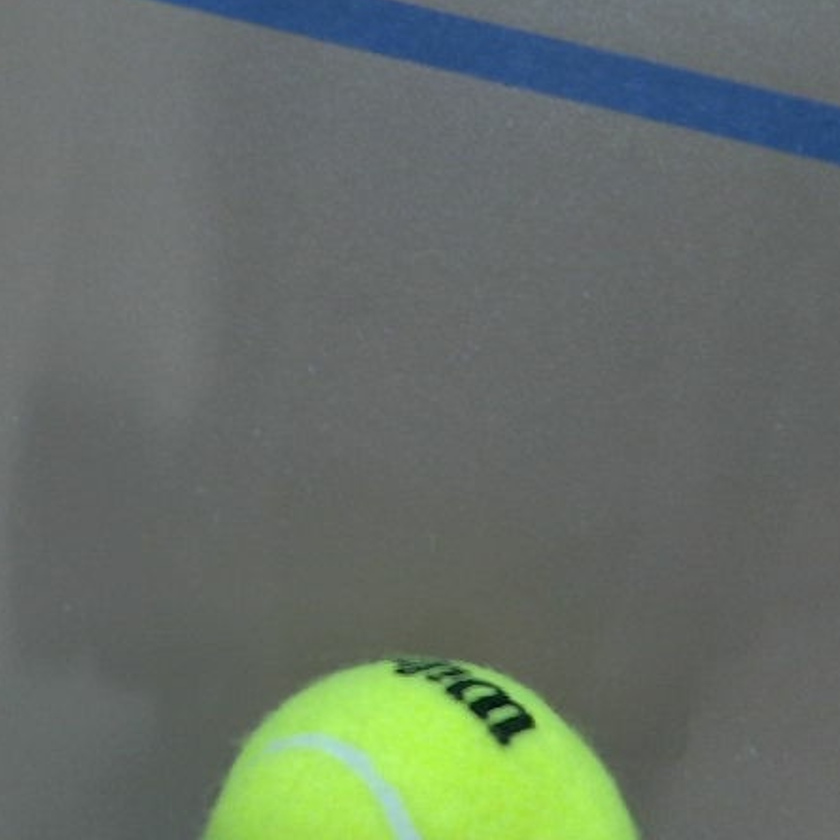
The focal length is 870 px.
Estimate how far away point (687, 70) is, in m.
0.161
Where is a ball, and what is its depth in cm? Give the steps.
Pixel: (402, 746)
Edges: (243, 748), (589, 748)
Span in the image = 589 − 243 = 346 px
Real span ≈ 5.3 cm
Depth = focal length × real span ÷ span in the image = 870 × 5.3 ÷ 346 = 13.3 cm
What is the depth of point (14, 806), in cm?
17.7
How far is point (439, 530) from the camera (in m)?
0.169
